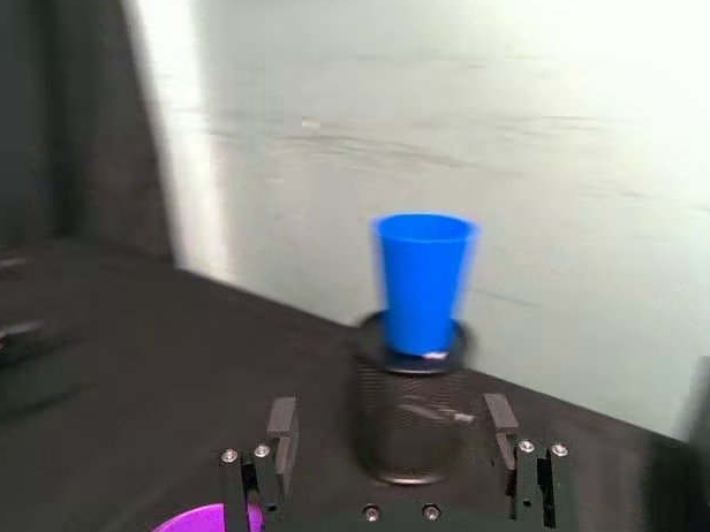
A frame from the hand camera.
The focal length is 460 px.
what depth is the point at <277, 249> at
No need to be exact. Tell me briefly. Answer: I'd estimate 0.97 meters.
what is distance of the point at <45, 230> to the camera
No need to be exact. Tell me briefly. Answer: About 0.76 meters from the camera.
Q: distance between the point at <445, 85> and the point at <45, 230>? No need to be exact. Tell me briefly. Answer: Looks like 0.69 meters.
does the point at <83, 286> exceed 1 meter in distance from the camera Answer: no
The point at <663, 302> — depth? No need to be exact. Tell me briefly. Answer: The depth is 0.57 meters.
